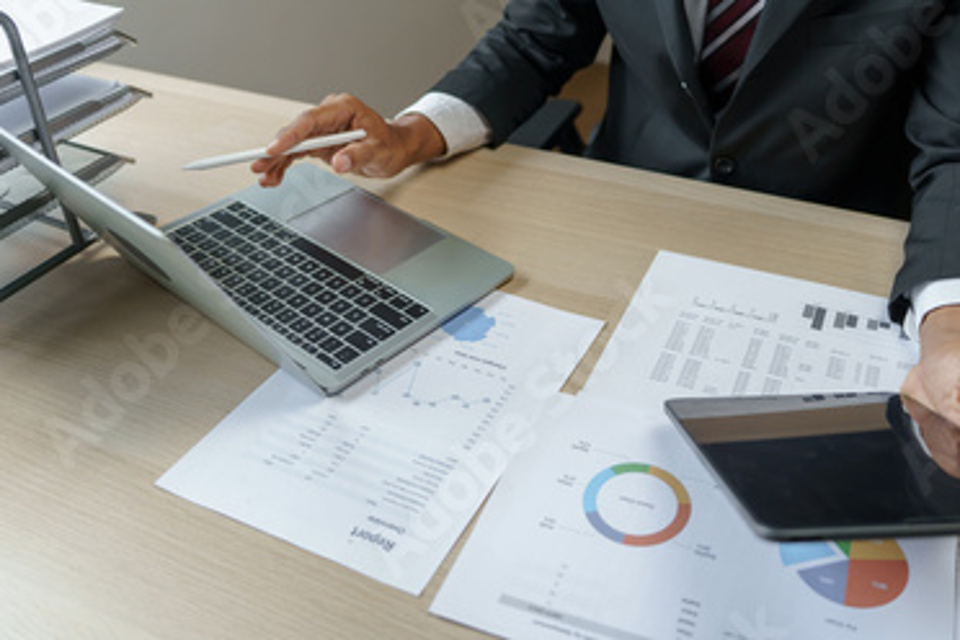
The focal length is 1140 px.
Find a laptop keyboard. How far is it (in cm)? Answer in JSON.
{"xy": [298, 285], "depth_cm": 89.2}
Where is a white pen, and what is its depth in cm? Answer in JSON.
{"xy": [261, 153], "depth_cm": 92.6}
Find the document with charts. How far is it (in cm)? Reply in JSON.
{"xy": [390, 442], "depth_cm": 78.1}
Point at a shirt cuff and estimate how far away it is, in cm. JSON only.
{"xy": [956, 298], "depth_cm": 86.3}
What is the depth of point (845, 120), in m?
1.100
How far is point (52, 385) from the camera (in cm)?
83.1
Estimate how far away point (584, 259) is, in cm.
95.7
